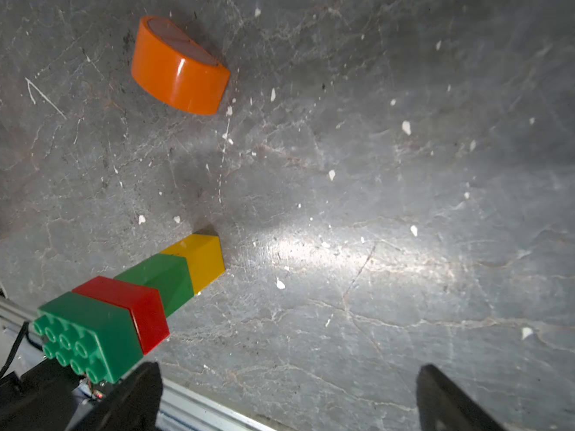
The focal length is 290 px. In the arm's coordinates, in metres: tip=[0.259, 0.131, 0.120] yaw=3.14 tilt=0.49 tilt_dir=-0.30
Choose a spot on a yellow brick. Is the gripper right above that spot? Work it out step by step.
Yellow brick: pixel (198, 248)
Going straight down, the gripper lands at: (372, 242)
Offset right in the image ≈ -0.131 m
Offset up in the image ≈ -0.023 m
Image right, in the arm's axes = (cos(yaw), sin(yaw)) = (cos(3.14), sin(3.14)) = (-1.000, 0.002)
Image up, in the arm's axes = (-sin(yaw), cos(yaw)) = (-0.002, -1.000)
Move = offset right × image right + offset up × image up = -0.131 × (-1.000, 0.002) + (-0.023) × (-0.002, -1.000) = (0.131, 0.023) m
New position = tip + move = (0.259, 0.131) + (0.131, 0.023) = (0.390, 0.154) m
Length of the move = √(0.131² + 0.023²) = 0.133 m
Lined up (within 0.02 m)? 0.133 ≥ 0.02, so no
